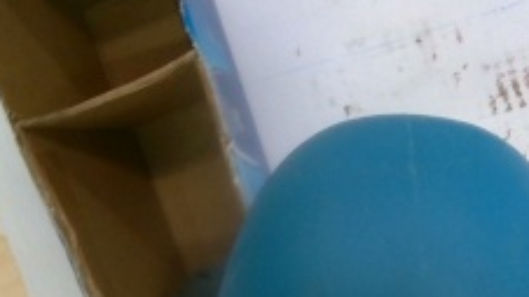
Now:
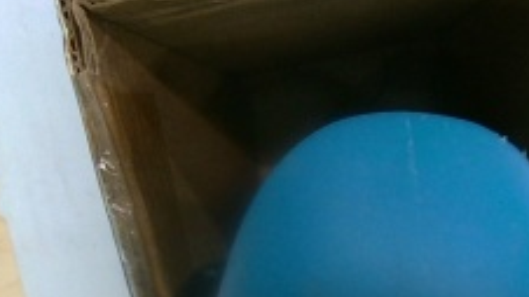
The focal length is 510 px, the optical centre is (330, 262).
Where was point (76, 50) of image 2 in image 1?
[20, 141]
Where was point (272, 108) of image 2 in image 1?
[153, 144]
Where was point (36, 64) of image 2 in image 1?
[10, 140]
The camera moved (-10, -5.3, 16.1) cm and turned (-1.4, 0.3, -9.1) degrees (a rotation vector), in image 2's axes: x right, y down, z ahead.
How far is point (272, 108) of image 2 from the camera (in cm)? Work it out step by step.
In image 1: (153, 144)
Lens distortion: small
Without the rotation = (153, 144) rotated by (1.4, -0.3, 9.1) degrees = (171, 104)
Shift in x = 171 - 272 = -101 px
Pixels from centre = 171 - 330 = -159 px
Depth = (focal length * move right - pixels from centre * move ahead) / shift = (510 * (-10) - (-159) * 16.1) / (-101) = (-5100 - (-2559.9)) / (-101) = -2540.1 / (-101) = 25.1 cm
